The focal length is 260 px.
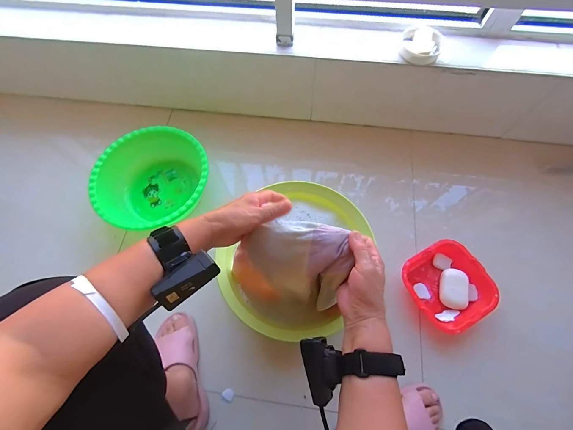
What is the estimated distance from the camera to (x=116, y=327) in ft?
0.867

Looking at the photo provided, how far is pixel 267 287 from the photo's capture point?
23.77 inches

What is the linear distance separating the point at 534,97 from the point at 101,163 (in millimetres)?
1192

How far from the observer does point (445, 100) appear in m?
0.738

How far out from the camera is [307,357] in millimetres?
330

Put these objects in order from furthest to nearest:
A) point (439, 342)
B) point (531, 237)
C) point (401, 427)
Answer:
point (531, 237) > point (439, 342) > point (401, 427)

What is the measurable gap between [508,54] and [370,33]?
1.167ft

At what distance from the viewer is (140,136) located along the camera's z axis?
755mm

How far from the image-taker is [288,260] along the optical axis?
40.0cm

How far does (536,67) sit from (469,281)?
560 millimetres

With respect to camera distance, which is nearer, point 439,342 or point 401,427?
point 401,427

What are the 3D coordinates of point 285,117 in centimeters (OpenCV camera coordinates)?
(-0.5, -32.5, 87.6)

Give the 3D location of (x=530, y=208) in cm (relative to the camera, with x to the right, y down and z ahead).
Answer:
(101.3, -2.7, 109.8)

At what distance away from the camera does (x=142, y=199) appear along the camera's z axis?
77.8 centimetres

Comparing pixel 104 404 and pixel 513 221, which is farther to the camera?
pixel 513 221

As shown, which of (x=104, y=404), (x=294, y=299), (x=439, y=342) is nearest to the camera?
(x=104, y=404)

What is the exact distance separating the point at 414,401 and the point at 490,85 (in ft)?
2.568

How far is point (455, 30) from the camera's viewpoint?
0.685 metres

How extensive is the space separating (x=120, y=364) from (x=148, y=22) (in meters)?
1.007

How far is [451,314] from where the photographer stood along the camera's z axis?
25.29 inches

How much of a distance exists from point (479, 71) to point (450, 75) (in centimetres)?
6.3

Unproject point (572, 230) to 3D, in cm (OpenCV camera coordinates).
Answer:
(107.5, 5.6, 99.1)

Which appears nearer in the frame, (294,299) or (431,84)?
(294,299)
